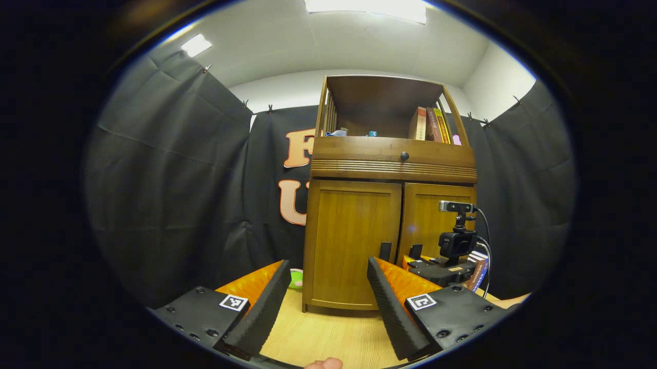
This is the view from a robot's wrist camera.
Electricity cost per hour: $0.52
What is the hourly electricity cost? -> The electricity costs $0.52 per hour.
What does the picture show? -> A fisheye view past two black and orange gripper fingers shows a wooden cabinet with books on its upper shelf, surrounded by black curtains.
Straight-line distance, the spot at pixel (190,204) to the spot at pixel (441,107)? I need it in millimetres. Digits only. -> 1380
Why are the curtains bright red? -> They aren't red; they're black.
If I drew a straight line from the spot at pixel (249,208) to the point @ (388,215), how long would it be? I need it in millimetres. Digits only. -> 952
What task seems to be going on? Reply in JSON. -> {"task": "approaching a wooden cabinet, possibly to open it"}
